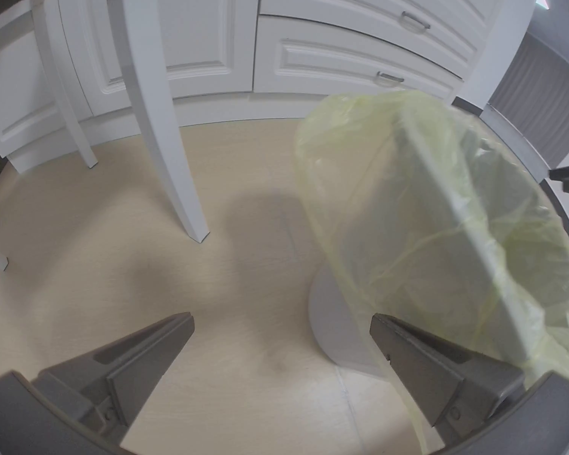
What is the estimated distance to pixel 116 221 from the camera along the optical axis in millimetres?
281

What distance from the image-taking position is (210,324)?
0.233 meters

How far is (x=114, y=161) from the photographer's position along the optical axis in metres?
0.355

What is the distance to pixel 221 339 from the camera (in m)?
0.225

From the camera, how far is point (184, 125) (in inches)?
17.35

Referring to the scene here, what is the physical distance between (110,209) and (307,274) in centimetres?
37.5

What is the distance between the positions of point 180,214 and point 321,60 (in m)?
0.475

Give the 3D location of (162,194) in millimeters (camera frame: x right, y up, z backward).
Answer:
(-228, 61, -326)

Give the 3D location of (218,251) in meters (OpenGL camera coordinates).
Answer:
(-0.101, -0.036, -0.288)

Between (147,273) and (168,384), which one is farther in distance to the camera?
(147,273)

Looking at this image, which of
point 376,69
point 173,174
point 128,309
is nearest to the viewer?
point 173,174

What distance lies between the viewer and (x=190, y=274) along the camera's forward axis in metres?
0.262

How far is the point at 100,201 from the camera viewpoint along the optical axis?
0.970ft

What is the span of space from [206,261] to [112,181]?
0.295 m

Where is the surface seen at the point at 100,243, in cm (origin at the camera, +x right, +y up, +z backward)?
(-31.3, -3.0, -25.5)

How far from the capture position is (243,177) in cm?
37.5

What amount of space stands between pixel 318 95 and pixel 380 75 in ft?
0.651

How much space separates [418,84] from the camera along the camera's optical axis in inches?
18.92

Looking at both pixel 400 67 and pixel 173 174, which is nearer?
pixel 173 174

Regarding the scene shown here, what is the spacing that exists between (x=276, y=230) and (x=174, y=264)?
0.170m

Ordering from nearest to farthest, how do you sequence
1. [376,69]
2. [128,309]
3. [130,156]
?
[128,309]
[130,156]
[376,69]

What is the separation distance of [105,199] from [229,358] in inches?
14.52

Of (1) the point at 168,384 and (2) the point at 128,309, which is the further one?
(2) the point at 128,309
